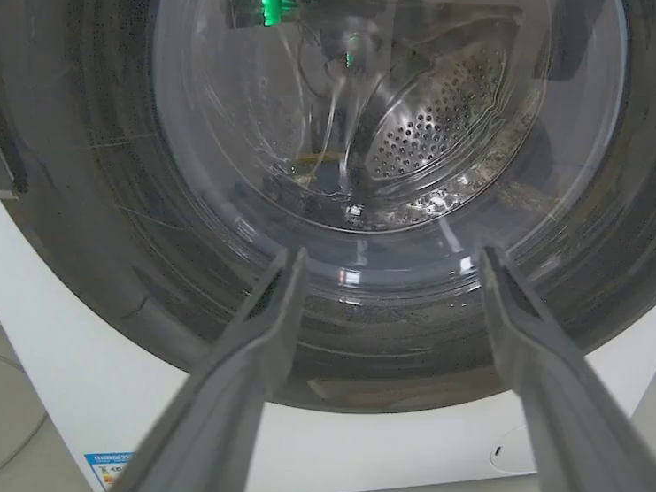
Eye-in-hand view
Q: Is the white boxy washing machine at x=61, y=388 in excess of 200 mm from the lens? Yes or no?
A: yes
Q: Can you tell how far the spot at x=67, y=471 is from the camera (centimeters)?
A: Roughly 61.5 cm.
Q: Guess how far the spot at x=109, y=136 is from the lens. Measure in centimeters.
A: Its depth is about 28.6 cm.
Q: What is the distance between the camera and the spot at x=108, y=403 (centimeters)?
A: 43.1 cm from the camera.
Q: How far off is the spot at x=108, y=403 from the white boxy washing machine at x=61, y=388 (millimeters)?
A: Roughly 40 mm in a straight line.
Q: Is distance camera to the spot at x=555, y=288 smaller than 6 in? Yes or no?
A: no
